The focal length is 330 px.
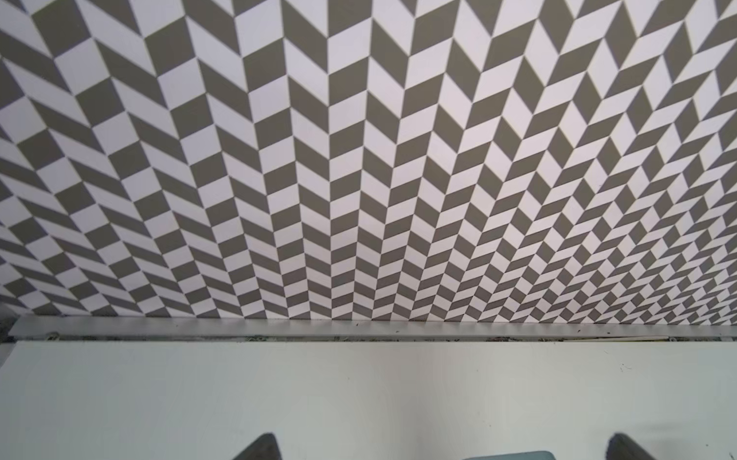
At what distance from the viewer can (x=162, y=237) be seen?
0.348 metres

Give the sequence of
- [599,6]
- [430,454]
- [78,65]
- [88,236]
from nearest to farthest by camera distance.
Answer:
[599,6], [78,65], [430,454], [88,236]

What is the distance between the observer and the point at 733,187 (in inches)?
10.92

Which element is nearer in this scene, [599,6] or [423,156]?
[599,6]

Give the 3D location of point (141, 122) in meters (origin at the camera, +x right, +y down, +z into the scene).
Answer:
(-0.151, -0.067, 0.272)

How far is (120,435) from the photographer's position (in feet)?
1.083

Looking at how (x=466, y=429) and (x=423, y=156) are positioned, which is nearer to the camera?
(x=423, y=156)

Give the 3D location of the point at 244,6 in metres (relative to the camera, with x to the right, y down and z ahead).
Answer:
(-0.066, -0.119, 0.219)

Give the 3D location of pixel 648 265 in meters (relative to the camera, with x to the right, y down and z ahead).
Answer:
(0.361, 0.041, 0.360)

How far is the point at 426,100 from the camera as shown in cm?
24.6

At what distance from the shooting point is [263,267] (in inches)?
14.70

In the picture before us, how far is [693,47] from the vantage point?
0.205 m

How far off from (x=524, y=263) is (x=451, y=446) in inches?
8.18

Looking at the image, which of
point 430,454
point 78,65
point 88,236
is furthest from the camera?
point 88,236

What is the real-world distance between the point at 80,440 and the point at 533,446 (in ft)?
1.414

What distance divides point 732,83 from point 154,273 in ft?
1.786

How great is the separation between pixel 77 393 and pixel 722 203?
0.670 metres

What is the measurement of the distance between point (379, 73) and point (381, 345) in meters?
0.281

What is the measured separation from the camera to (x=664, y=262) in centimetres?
35.6

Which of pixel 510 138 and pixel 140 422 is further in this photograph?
pixel 140 422

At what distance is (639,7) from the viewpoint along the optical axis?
0.194m

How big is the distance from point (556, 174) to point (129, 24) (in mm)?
316

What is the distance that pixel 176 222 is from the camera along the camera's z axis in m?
0.335
